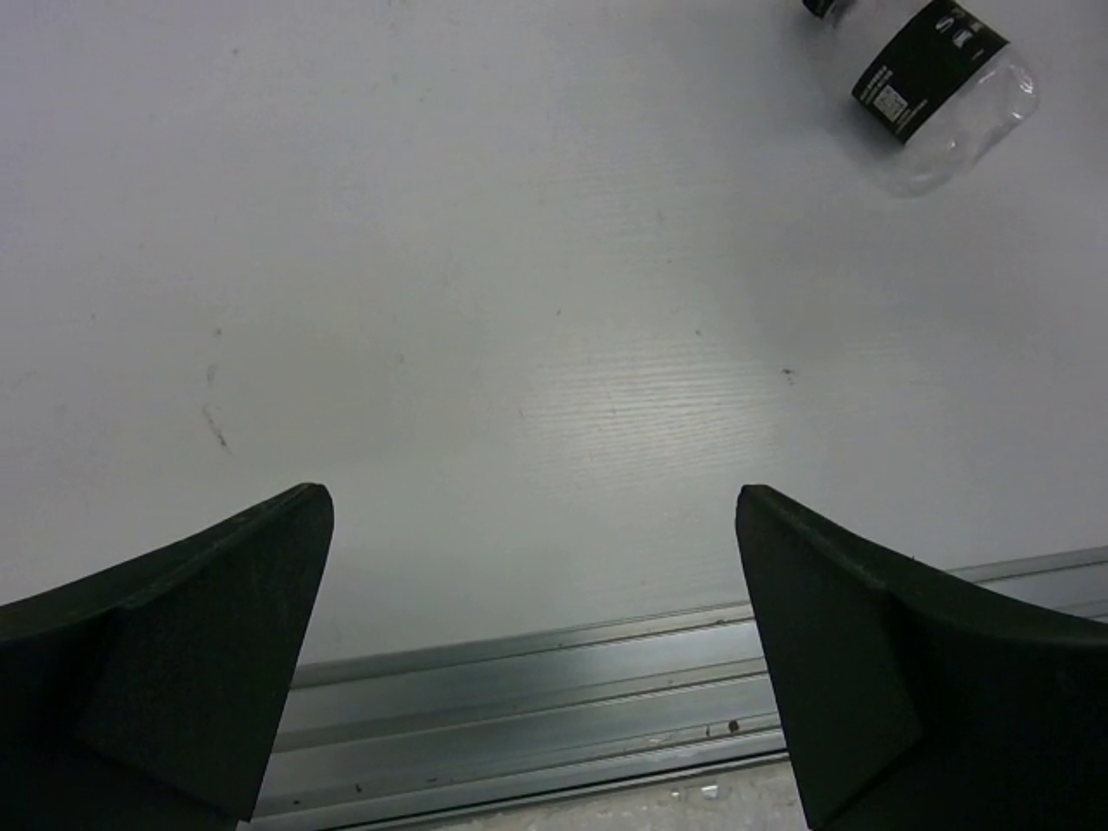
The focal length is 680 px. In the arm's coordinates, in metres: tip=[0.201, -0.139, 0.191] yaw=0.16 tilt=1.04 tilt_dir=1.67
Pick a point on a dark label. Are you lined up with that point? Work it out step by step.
Dark label: pixel (944, 44)
Where the gripper would land if it went straight down: (513, 514)
Offset right in the image ≈ 0.211 m
Offset up in the image ≈ 0.228 m
Image right, in the arm's axes = (cos(yaw), sin(yaw)) = (cos(0.16), sin(0.16)) = (0.987, 0.159)
Image up, in the arm's axes = (-sin(yaw), cos(yaw)) = (-0.159, 0.987)
Move = offset right · image right + offset up · image up = 0.211 · (0.987, 0.159) + 0.228 · (-0.159, 0.987) = (0.172, 0.259) m
Target = tip + move = (0.201, -0.139) + (0.172, 0.259) = (0.373, 0.120) m
Distance to move = √(0.172² + 0.259²) = 0.311 m
Lined up (within 0.02 m)? 0.311 ≥ 0.02, so no
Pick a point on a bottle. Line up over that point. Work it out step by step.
Bottle: pixel (944, 87)
Where the gripper would land if it went straight down: (513, 514)
Offset right in the image ≈ 0.214 m
Offset up in the image ≈ 0.209 m
Image right, in the arm's axes = (cos(yaw), sin(yaw)) = (cos(0.16), sin(0.16)) = (0.987, 0.159)
Image up, in the arm's axes = (-sin(yaw), cos(yaw)) = (-0.159, 0.987)
Move = offset right · image right + offset up · image up = 0.214 · (0.987, 0.159) + 0.209 · (-0.159, 0.987) = (0.178, 0.240) m
Target = tip + move = (0.201, -0.139) + (0.178, 0.240) = (0.379, 0.101) m
Distance to move = √(0.178² + 0.240²) = 0.299 m
Already lined up (within 0.02 m)? 0.299 ≥ 0.02, so no
